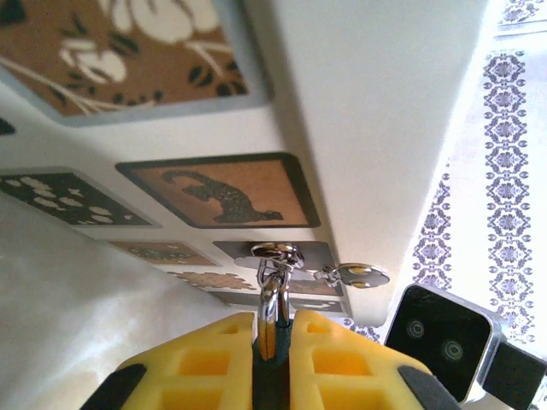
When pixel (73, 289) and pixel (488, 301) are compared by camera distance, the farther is pixel (488, 301).
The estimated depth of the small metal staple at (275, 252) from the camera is 0.092 m.
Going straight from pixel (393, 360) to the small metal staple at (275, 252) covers 0.039 m.
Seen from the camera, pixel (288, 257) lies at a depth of 0.091 m.
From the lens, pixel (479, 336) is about 0.144 m away.
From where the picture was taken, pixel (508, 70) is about 0.652 m away.
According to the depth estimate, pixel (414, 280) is 0.660 m from the camera.
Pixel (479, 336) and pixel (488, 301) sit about 0.587 m from each other.
